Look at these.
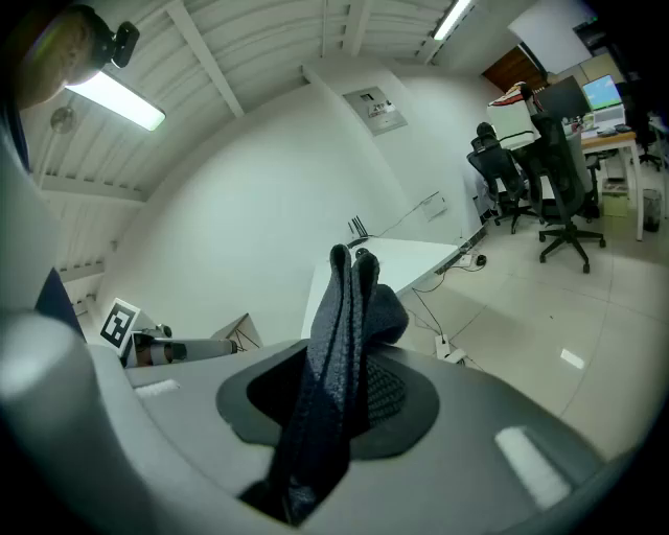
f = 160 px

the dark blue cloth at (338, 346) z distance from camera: 0.08 m
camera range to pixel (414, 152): 1.30 m
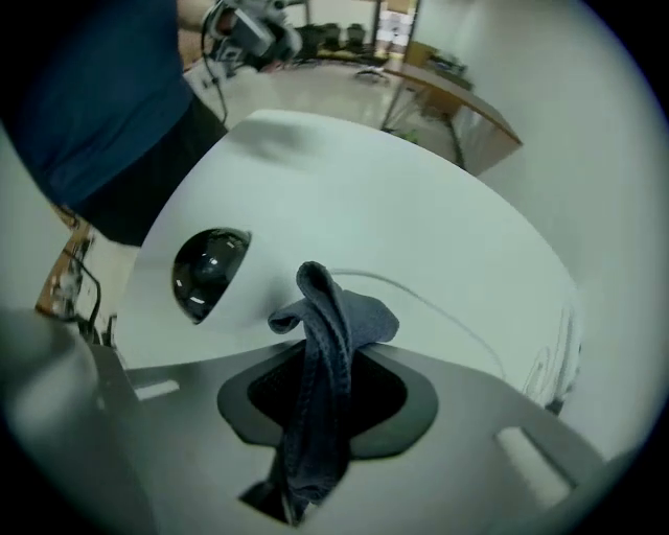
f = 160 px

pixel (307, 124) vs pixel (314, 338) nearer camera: Pixel (314, 338)
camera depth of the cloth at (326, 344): 0.08 m
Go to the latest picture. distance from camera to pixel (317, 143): 0.25 m
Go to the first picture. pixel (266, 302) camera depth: 1.63 m
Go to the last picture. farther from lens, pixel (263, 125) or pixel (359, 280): Pixel (263, 125)
